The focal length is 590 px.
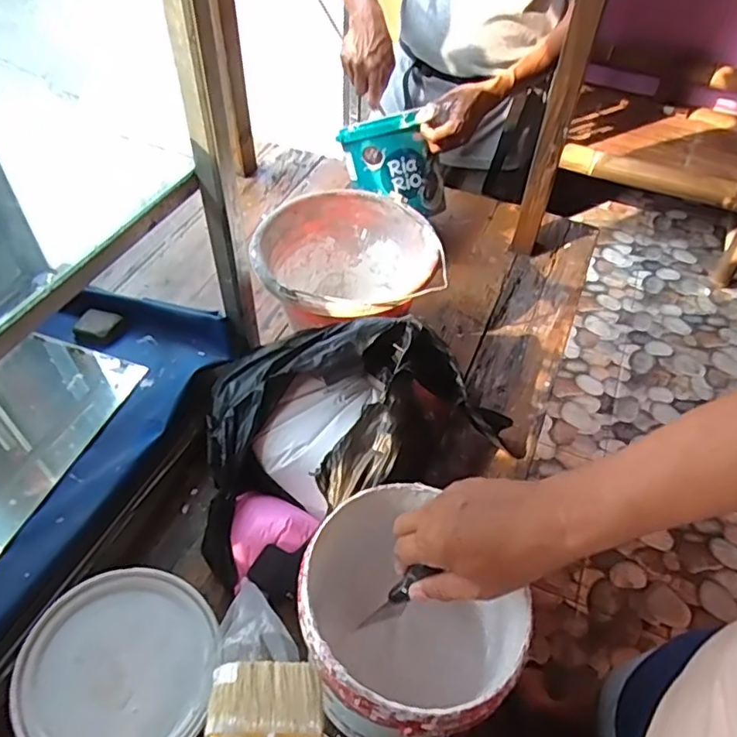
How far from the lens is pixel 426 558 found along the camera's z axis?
0.419 m

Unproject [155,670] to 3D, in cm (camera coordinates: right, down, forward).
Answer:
(-20.2, 28.6, 55.7)

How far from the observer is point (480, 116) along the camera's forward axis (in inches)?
36.52

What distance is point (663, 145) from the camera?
2.105 metres

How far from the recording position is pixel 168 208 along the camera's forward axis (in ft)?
1.864

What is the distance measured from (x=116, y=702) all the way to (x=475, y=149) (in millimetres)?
1065

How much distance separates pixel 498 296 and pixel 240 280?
1.469 ft

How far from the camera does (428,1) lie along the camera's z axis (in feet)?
3.350

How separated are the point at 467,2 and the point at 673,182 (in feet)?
4.302

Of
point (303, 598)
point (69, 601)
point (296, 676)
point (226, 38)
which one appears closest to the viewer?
point (296, 676)

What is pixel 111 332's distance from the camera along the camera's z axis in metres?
0.839

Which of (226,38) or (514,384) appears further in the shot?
(226,38)

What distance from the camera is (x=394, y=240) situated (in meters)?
0.861

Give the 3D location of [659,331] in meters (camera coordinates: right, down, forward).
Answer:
(0.971, -0.123, 1.959)

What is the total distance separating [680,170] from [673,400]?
82.4 centimetres

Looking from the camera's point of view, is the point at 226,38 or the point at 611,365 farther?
the point at 611,365

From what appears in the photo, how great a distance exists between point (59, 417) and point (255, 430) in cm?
74.1

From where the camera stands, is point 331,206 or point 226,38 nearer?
point 331,206

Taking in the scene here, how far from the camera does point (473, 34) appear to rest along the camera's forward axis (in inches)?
39.41

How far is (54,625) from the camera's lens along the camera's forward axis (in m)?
0.555

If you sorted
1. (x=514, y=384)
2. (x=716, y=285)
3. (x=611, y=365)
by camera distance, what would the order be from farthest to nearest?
(x=716, y=285)
(x=611, y=365)
(x=514, y=384)

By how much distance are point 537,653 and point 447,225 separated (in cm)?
92.6

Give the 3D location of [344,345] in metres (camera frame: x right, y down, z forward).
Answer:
(-0.028, -0.026, 0.676)
